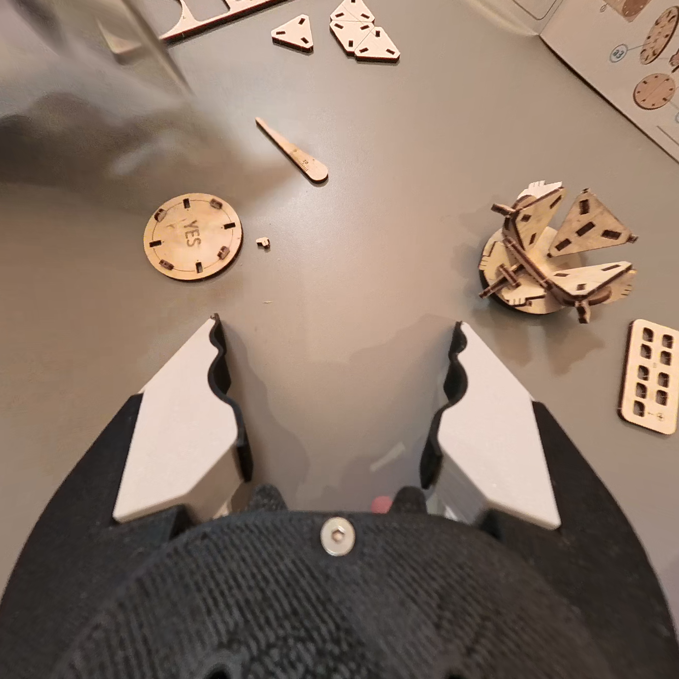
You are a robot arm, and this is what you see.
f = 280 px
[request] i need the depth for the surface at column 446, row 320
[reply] 5.9 inches
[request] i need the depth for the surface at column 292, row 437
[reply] 5.4 inches
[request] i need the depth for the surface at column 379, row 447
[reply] 5.4 inches
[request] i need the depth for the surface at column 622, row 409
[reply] 5.4 inches
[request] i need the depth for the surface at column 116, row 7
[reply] 3.6 inches
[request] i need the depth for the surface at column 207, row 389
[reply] 3.4 inches
